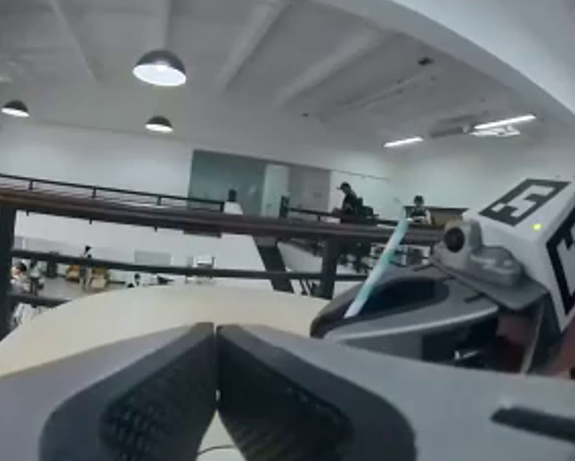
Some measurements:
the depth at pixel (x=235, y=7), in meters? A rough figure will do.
3.36 meters, roughly.
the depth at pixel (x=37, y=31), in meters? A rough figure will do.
2.97 meters, roughly.
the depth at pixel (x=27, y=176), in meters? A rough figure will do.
4.78 meters, roughly.
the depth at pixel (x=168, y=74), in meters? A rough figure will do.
2.37 meters, roughly.
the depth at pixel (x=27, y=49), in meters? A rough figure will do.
3.34 meters, roughly.
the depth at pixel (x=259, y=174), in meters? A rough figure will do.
6.97 meters, roughly.
